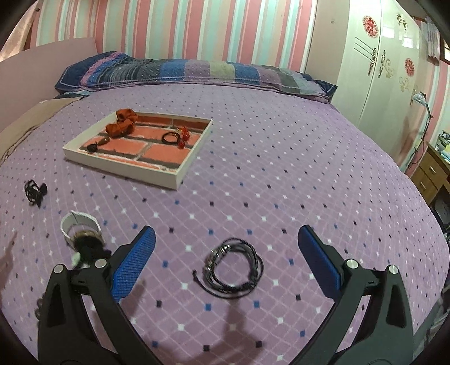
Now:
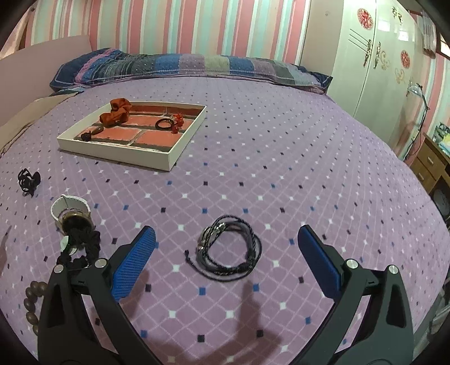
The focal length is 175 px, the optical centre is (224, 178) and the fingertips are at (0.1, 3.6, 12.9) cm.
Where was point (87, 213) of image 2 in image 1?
[98, 232]
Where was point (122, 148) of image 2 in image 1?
[129, 165]
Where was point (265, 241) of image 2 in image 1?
[266, 262]
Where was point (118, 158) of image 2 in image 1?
[126, 174]
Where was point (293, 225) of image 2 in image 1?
[294, 245]
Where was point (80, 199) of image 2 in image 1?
[89, 216]
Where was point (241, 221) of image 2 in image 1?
[245, 243]
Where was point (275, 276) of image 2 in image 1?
[275, 294]
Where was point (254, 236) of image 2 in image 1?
[256, 257]
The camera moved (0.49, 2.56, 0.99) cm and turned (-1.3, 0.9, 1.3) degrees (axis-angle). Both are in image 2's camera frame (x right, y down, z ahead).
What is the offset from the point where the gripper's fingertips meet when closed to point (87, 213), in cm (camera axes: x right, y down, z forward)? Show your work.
Same point in image 1: (98, 232)
Lens distortion: too large to triangulate
Depth by eye ≈ 15.9 cm
Right of the camera ≈ -16.6 cm
Down from the camera ≈ 4.2 cm
Offset = (right, down, depth) − fingertips = (-16.6, 4.2, 15.9) − (0.1, 3.6, 12.9) = (-16.7, 0.6, 3.0) cm
Is that point where the fingertips would close? no
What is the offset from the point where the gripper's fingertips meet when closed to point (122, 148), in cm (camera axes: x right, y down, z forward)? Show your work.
Same point in image 1: (129, 165)
Lens distortion: too large to triangulate
Depth by eye ≈ 25.2 cm
Right of the camera ≈ -17.1 cm
Down from the camera ≈ -5.0 cm
Offset = (right, down, depth) − fingertips = (-17.1, -5.0, 25.2) − (0.1, 3.6, 12.9) = (-17.2, -8.6, 12.3) cm
Is that point where the fingertips would close? no
